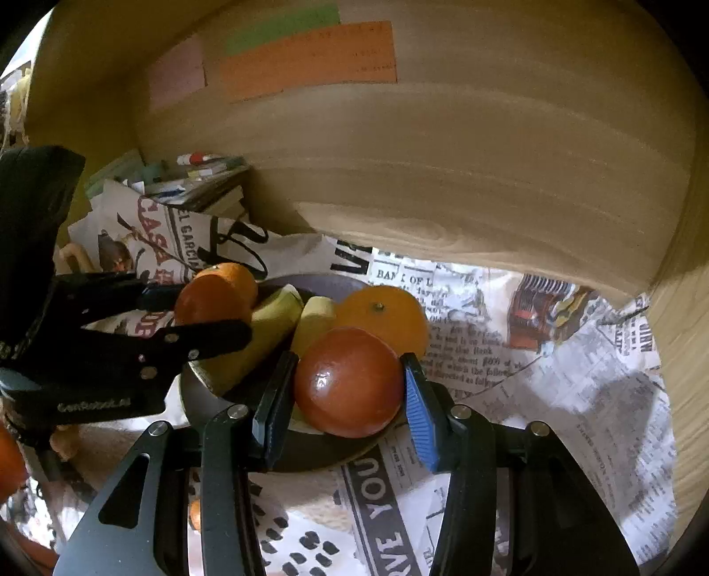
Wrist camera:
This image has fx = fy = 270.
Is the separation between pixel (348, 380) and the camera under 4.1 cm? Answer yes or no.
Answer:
no
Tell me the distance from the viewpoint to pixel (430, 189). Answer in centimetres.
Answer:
~23.3 cm
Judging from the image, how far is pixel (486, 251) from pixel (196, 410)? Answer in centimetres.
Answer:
~29.2 cm
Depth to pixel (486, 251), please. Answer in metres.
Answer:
~0.247 m
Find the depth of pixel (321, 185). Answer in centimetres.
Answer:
~27.8 cm
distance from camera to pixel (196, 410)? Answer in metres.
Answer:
~0.166 m
